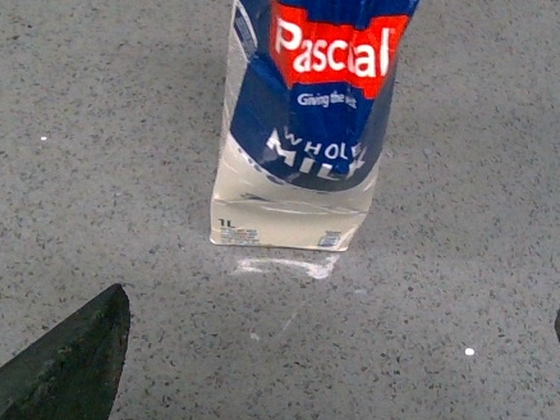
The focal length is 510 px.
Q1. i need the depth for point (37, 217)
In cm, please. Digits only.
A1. 26.6

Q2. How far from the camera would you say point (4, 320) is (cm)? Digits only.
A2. 24.0

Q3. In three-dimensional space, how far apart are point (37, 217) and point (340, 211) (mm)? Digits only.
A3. 158

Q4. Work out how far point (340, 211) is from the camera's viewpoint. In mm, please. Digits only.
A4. 224

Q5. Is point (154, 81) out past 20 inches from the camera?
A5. no

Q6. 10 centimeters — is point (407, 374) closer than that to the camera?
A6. no

